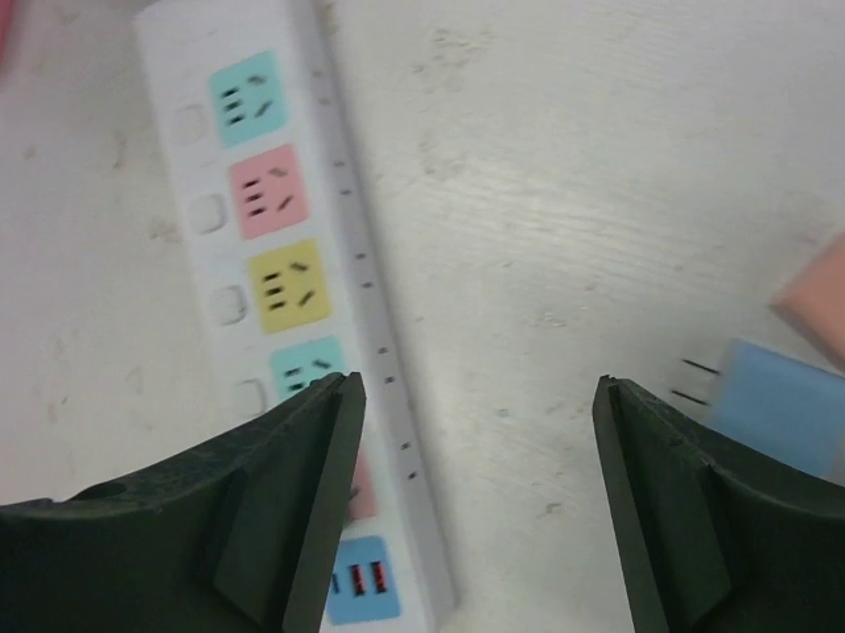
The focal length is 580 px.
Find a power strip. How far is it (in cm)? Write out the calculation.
Pixel: (252, 132)
Edges: (209, 335), (383, 296)
Span in the image = sqrt((383 - 209)^2 + (335 - 296)^2) = 178 px
Physical span ≈ 7.8 cm
Depth = focal length * physical span / span in the image = 580 * 7.8 / 178 = 25.4 cm
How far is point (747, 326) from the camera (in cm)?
22.7
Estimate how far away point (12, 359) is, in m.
0.320
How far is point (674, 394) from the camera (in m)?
0.234
